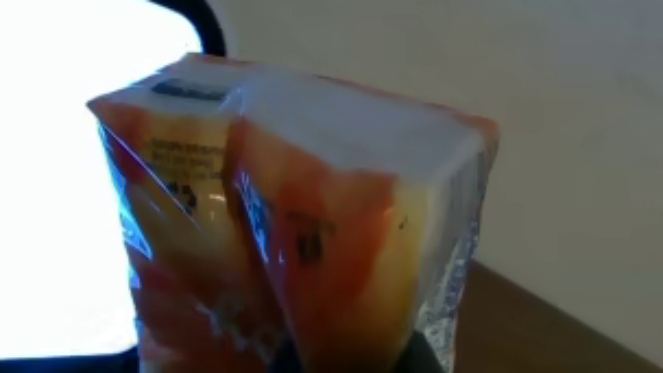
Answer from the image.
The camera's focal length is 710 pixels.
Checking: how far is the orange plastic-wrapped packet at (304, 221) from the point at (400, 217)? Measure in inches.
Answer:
0.4 in.
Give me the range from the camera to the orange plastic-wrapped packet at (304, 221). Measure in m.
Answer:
0.077 m.
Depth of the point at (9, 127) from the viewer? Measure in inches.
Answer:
5.1 in.
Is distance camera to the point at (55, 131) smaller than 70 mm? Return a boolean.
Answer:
False
